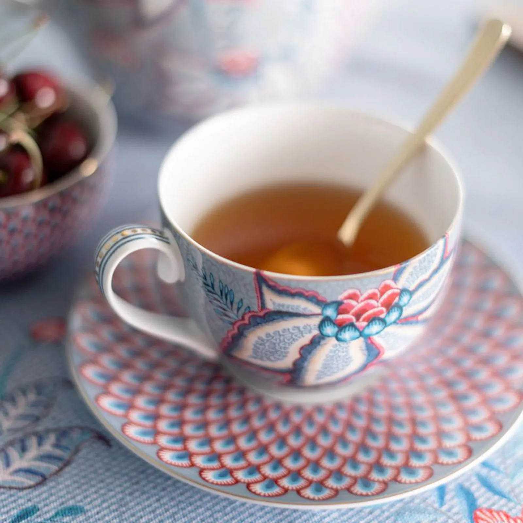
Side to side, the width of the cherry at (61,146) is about 2 centimetres.
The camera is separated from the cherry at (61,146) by 34 centimetres.
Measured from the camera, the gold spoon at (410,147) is 32 centimetres away.
